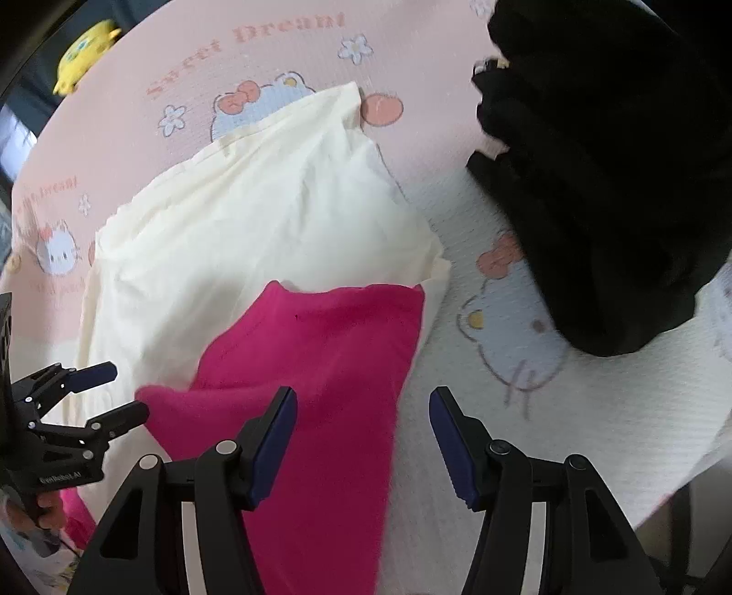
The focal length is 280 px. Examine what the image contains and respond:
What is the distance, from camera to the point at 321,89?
282 millimetres

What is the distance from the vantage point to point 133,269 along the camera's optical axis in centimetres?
29.9

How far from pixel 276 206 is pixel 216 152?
6.71 inches

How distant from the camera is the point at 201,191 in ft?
0.999

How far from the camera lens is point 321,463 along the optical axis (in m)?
0.145

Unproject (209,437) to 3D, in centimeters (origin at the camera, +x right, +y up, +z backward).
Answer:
(-9.5, -7.5, -13.9)

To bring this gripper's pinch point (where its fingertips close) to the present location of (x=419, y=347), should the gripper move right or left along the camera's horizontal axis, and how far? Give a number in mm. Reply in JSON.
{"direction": "right", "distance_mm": 34}

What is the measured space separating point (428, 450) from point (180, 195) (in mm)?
422

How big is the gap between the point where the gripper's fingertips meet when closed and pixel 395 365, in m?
0.047

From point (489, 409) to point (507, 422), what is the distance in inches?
0.58

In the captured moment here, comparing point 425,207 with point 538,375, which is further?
point 425,207

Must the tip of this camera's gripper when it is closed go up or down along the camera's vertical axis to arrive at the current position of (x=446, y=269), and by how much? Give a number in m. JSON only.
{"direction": "up", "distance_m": 0.070}

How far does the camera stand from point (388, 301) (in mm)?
186

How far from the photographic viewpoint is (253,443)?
0.233ft

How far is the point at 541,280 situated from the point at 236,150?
0.387 m

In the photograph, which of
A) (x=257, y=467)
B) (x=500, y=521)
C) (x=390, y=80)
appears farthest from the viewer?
(x=390, y=80)

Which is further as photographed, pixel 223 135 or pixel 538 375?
pixel 223 135

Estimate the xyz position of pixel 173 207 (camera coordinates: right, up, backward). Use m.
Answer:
(-0.273, 0.151, -0.308)

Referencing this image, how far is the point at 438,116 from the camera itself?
0.269 m

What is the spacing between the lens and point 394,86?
10.69 inches

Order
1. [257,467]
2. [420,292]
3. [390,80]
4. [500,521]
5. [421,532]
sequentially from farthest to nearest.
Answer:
[390,80] > [420,292] > [421,532] > [257,467] > [500,521]

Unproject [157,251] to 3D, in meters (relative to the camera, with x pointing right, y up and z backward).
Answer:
(-0.280, 0.083, -0.295)

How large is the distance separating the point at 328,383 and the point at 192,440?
9.6 centimetres

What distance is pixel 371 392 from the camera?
0.537ft

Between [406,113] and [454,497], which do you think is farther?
[406,113]

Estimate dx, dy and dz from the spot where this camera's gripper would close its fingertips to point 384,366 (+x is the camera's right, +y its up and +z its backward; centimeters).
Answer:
(1.0, 0.4, -4.1)

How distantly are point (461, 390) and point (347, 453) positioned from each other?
7.9cm
